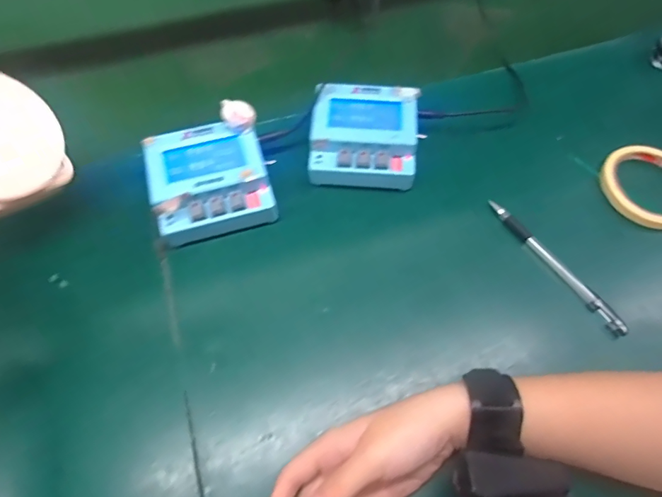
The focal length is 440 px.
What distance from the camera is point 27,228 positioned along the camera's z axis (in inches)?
16.76

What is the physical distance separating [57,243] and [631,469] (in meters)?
0.522

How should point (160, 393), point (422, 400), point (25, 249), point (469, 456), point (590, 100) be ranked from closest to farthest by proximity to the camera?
point (469, 456) < point (422, 400) < point (25, 249) < point (160, 393) < point (590, 100)

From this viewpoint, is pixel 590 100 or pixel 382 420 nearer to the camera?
pixel 382 420

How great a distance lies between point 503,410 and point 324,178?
255 millimetres

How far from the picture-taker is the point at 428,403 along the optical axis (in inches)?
11.35

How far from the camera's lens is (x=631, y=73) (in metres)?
0.557

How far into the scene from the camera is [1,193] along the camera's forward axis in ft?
1.142

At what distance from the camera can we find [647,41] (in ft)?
1.660

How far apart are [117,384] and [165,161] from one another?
0.771ft

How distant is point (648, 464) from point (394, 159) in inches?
12.09

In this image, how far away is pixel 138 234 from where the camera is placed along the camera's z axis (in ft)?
1.604

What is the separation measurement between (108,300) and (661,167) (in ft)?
1.947

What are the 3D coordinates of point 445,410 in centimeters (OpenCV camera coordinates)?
(7.6, 10.7, 28.7)

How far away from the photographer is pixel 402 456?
265 millimetres

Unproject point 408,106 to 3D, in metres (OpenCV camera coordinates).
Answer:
(0.077, -0.140, 0.427)

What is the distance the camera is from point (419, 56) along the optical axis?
59.9cm

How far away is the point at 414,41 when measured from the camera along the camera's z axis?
0.590 meters

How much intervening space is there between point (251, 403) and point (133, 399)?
0.193 meters

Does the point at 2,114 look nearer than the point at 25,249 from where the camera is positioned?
Yes

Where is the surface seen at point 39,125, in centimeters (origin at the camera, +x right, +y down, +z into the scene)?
(-24.0, -10.1, 37.0)

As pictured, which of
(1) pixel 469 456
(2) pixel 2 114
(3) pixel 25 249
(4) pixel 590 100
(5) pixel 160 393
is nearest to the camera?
(1) pixel 469 456
